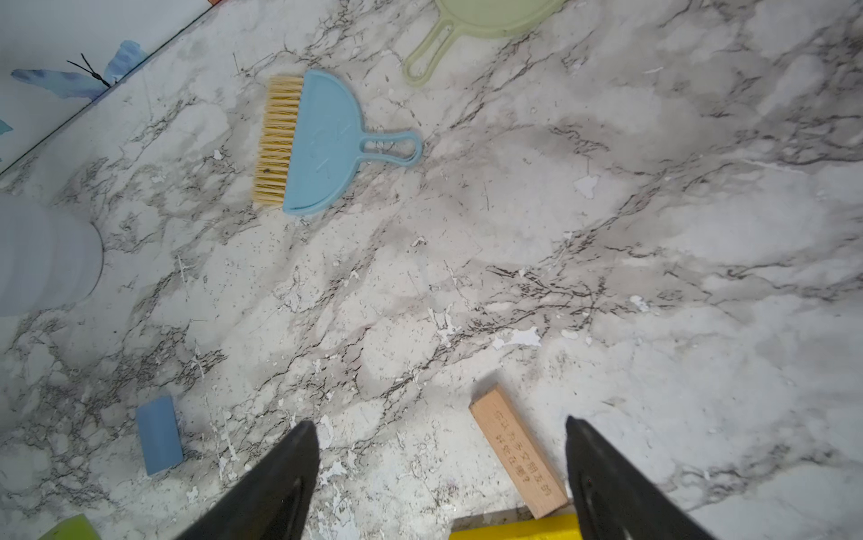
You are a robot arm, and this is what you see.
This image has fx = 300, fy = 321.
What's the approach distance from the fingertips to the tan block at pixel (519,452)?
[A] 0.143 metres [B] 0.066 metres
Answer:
[B]
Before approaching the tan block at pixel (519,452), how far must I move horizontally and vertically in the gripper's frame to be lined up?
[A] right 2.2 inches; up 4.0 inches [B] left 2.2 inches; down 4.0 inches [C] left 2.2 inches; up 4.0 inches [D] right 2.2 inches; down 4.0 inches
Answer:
[D]
